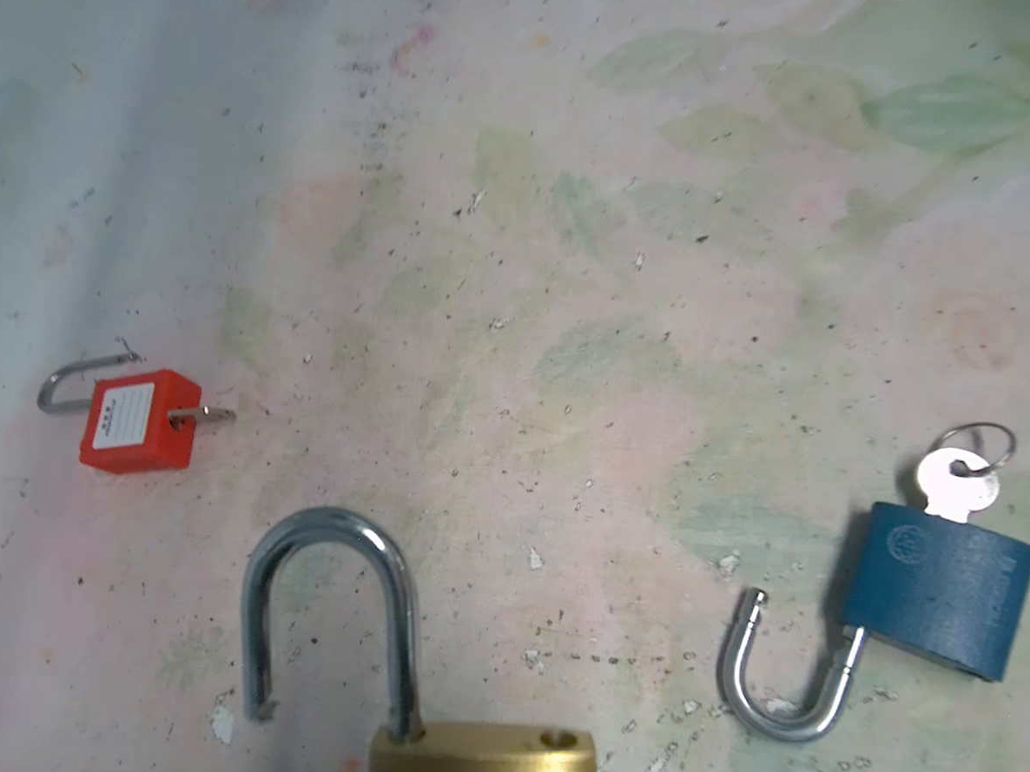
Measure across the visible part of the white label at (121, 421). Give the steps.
Real size ~ 2.8 cm
Opposite edges: (117, 447), (129, 384)
Size in pixels = sqrt((129 - 117)**2 + (447 - 384)**2) = 64 px
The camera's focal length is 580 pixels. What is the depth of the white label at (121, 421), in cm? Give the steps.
Distance = focal length * real size / size in pixels = 580 * 2.8 / 64 = 25.4 cm
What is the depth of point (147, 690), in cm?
24.5
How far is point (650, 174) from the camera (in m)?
0.23
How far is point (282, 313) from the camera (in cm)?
27.7
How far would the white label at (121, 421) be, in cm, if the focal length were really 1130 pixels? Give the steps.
Distance = focal length * real size / size in pixels = 1130 * 2.8 / 64 = 49.4 cm
